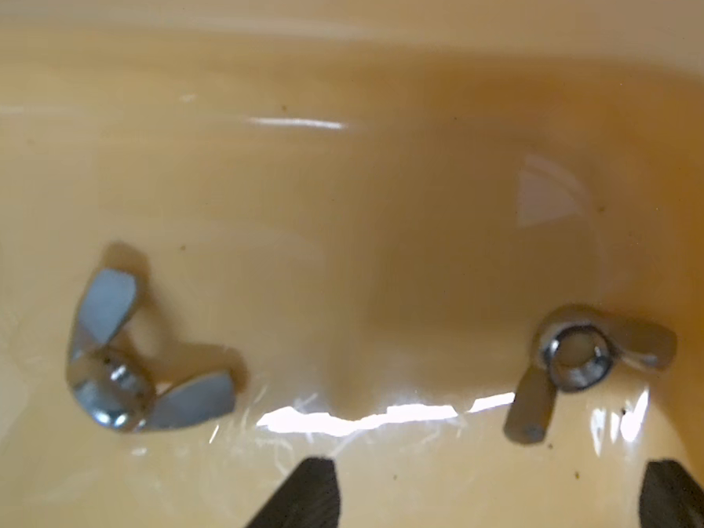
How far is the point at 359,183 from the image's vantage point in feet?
0.339

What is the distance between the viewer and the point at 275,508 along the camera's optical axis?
0.092 m

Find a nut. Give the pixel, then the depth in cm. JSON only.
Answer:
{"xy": [586, 364], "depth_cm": 10.2}

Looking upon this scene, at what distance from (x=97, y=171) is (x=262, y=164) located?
0.030 metres

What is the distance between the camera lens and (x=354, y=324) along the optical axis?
0.113m

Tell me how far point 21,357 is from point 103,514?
0.120ft

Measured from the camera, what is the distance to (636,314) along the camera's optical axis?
10.0cm

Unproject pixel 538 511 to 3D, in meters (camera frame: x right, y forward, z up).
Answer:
(0.042, 0.120, -0.052)

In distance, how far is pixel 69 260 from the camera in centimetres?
11.9

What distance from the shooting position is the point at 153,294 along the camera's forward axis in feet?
0.388

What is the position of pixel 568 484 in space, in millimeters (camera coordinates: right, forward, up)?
(48, 116, -46)

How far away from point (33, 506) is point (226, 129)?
0.089m

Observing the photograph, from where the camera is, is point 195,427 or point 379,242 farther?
point 195,427

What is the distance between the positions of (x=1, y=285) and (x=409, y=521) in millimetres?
93

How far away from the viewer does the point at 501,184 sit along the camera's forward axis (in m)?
0.098

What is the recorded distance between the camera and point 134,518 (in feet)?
0.452
